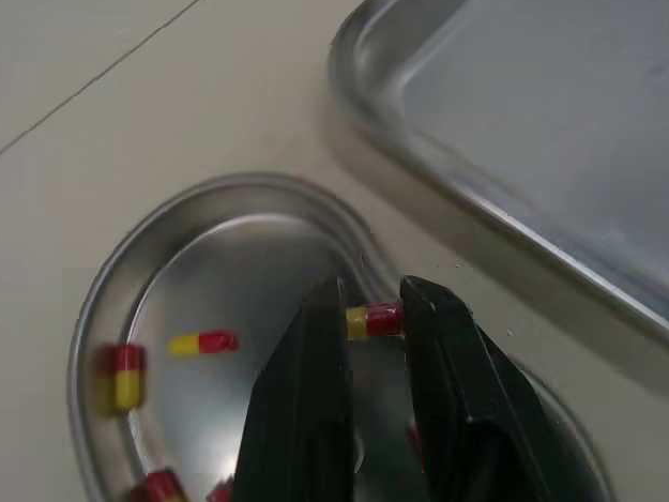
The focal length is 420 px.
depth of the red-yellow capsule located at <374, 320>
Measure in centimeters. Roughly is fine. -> about 10 cm
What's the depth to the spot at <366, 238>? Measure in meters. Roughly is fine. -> about 0.14 m
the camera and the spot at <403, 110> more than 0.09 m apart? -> yes
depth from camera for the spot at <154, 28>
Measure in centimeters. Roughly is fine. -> about 24 cm
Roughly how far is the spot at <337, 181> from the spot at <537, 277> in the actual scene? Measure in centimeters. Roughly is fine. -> about 9 cm
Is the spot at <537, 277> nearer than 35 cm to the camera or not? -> yes
